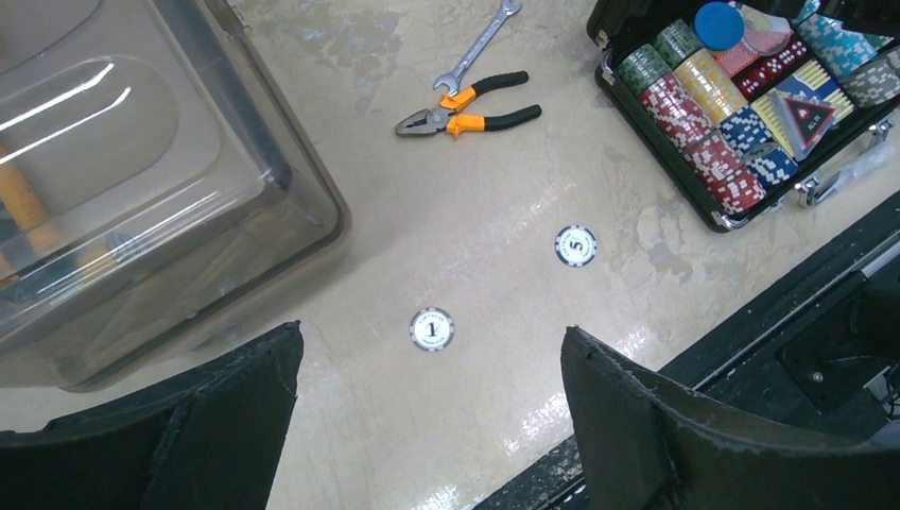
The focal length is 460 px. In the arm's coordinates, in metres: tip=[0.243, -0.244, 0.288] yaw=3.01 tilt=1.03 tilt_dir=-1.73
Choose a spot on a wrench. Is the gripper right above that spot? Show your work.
Wrench: at (476, 48)
Where the gripper would land: (432, 340)
Gap right in the image ~ 0.040 m
Gap up in the image ~ 0.290 m
Image right, in the arm's axes = (cos(yaw), sin(yaw)) = (cos(3.01), sin(3.01)) = (-0.991, 0.131)
Image up, in the arm's axes = (-sin(yaw), cos(yaw)) = (-0.131, -0.991)
Move = gap right * image right + gap up * image up = 0.040 * (-0.991, 0.131) + 0.290 * (-0.131, -0.991) = (-0.078, -0.282) m
New position = tip + move = (0.243, -0.244) + (-0.078, -0.282) = (0.165, -0.526) m
Length of the move = sqrt((-0.078)**2 + (-0.282)**2) = 0.293 m
Lined up (within 0.02 m)? 0.293 >= 0.02, so no
